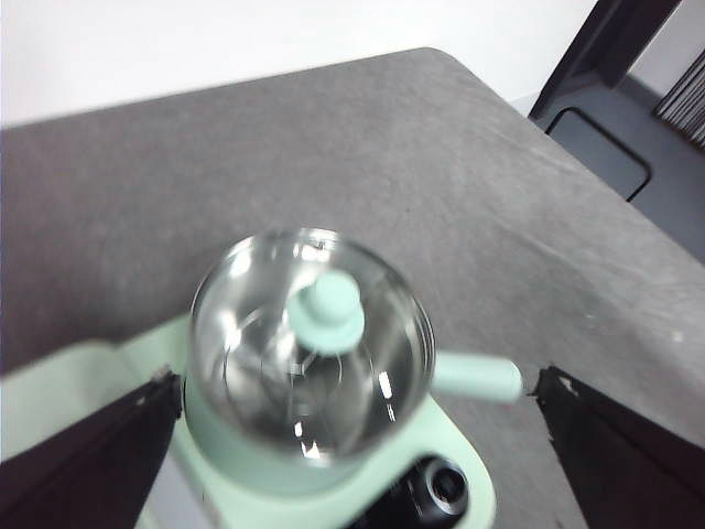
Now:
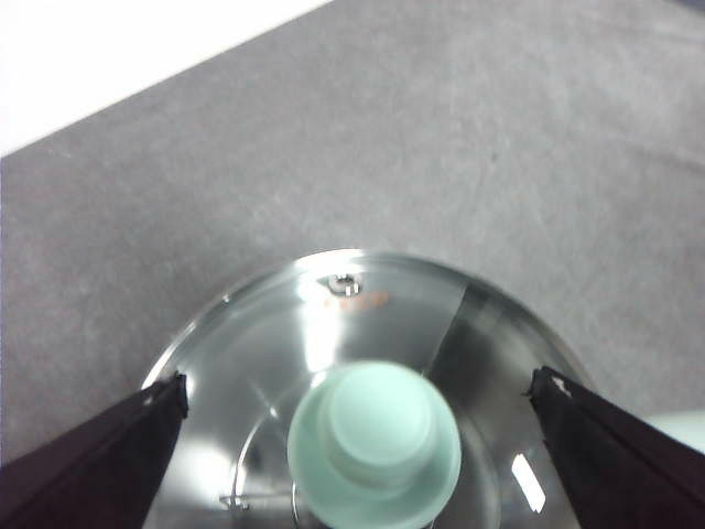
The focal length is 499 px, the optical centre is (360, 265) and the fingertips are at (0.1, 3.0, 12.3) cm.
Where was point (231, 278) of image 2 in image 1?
[213, 249]
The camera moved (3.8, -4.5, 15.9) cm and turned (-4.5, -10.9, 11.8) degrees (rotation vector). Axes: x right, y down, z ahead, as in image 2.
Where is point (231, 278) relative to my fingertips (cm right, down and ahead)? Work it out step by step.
In image 1: (213, 249)
Lens distortion: small
With the camera's turn undone = (213, 249) rotated by (4.5, 10.9, -11.8) degrees = (307, 231)
Parallax in x = 307 − 231 = 76 px
Pixels from centre = 307 − 360 = -53 px
Depth = (focal length × move right − pixels from centre × move ahead) ÷ parallax = (499 × 3.8 − (-53) × 15.9) ÷ 76 = (1896.2 − (-842.7)) ÷ 76 = 2738.9 ÷ 76 = 36.0 cm
Right of the camera = (x − centre x) × depth ÷ focal length = (231 − 360) × 36.0 ÷ 499 = -9.3 cm
Down from the camera = (y − centre y) × depth ÷ focal length = (278 − 265) × 36.0 ÷ 499 = 0.9 cm
Offset = (right, down, depth) − fingertips = (-9.3, 0.9, 36.0) − (0.1, 3.0, 12.3) = (-9.4, -2.1, 23.7) cm
Between the fingers? no
